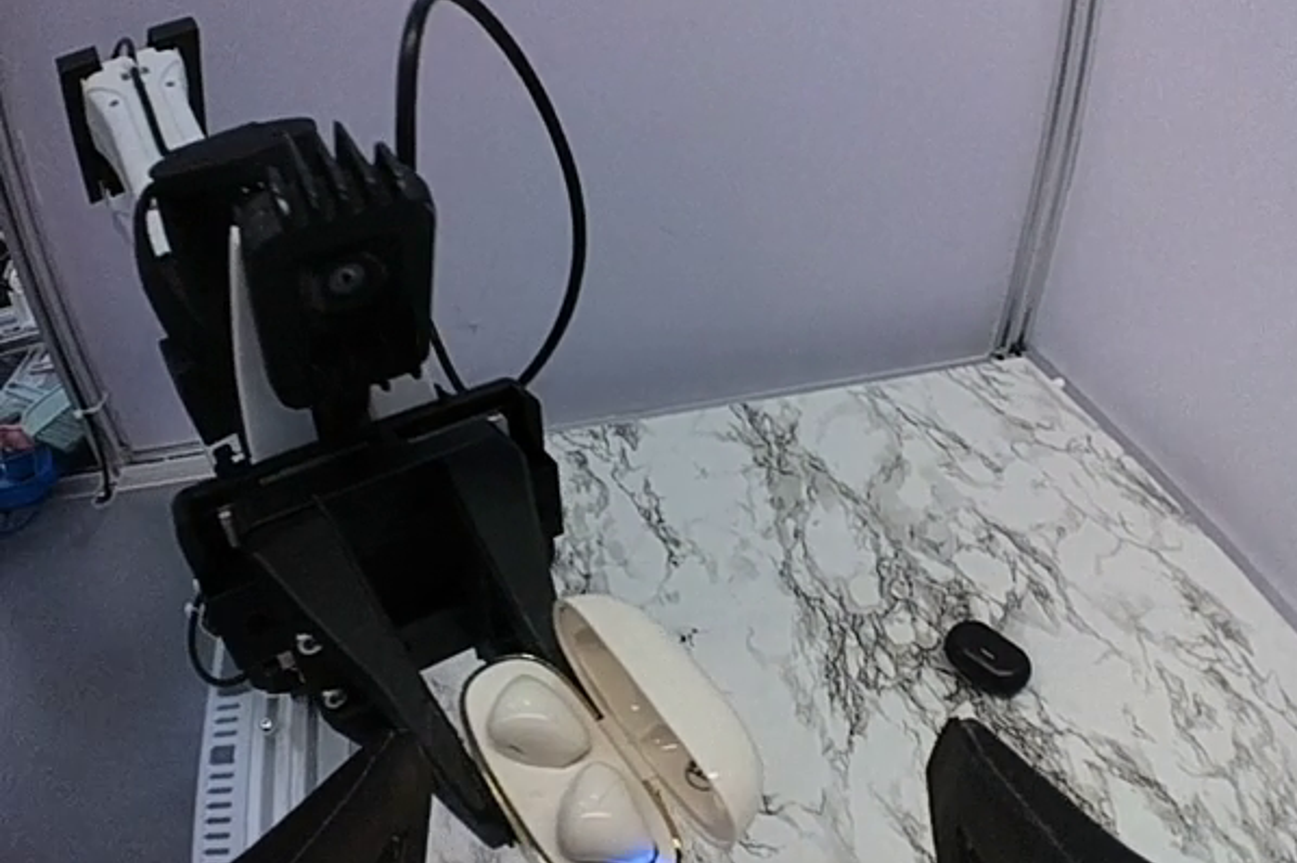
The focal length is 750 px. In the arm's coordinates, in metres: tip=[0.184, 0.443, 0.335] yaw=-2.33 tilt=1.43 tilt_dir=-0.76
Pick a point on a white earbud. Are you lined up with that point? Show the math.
White earbud: pixel (536, 729)
Going straight down, the gripper lands at: (678, 842)
Offset right in the image ≈ -0.023 m
Offset up in the image ≈ 0.015 m
Image right, in the arm's axes = (cos(yaw), sin(yaw)) = (cos(-2.33), sin(-2.33)) = (-0.688, -0.725)
Image up, in the arm's axes = (-sin(yaw), cos(yaw)) = (0.725, -0.688)
Move = offset right × image right + offset up × image up = -0.023 × (-0.688, -0.725) + 0.015 × (0.725, -0.688) = (0.027, 0.006) m
Target = tip + move = (0.184, 0.443) + (0.027, 0.006) = (0.211, 0.449) m
Distance to move = √(0.027² + 0.006²) = 0.028 m
Lined up (within 0.02 m)? 0.028 ≥ 0.02, so no
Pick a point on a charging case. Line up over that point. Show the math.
Charging case: pixel (658, 723)
Going straight down, the gripper lands at: (678, 842)
Offset right in the image ≈ -0.004 m
Offset up in the image ≈ 0.018 m
Image right, in the arm's axes = (cos(yaw), sin(yaw)) = (cos(-2.33), sin(-2.33)) = (-0.688, -0.725)
Image up, in the arm's axes = (-sin(yaw), cos(yaw)) = (0.725, -0.688)
Move = offset right × image right + offset up × image up = -0.004 × (-0.688, -0.725) + 0.018 × (0.725, -0.688) = (0.016, -0.009) m
Target = tip + move = (0.184, 0.443) + (0.016, -0.009) = (0.200, 0.434) m
Distance to move = √(0.016² + (-0.009)²) = 0.018 m
Lined up before the move (within 0.02 m)? 0.018 < 0.02, so yes
